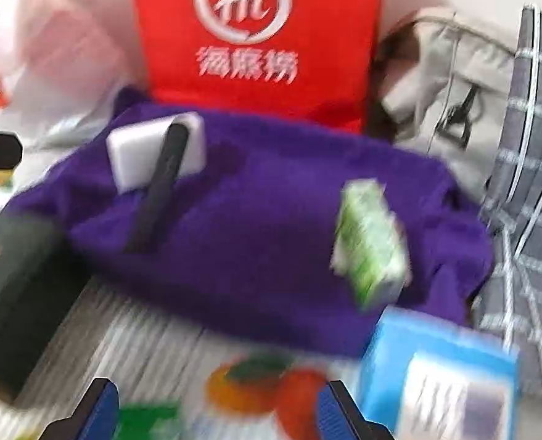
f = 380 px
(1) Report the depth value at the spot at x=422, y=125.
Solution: About 33.8 centimetres
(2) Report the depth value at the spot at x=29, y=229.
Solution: About 21.7 centimetres
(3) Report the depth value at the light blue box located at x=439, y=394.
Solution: About 15.5 centimetres
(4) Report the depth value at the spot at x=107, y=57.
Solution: About 36.5 centimetres
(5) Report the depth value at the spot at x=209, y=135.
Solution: About 37.4 centimetres
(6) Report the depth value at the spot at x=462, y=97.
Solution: About 30.8 centimetres
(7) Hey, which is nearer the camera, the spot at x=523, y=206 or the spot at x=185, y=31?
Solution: The spot at x=523, y=206
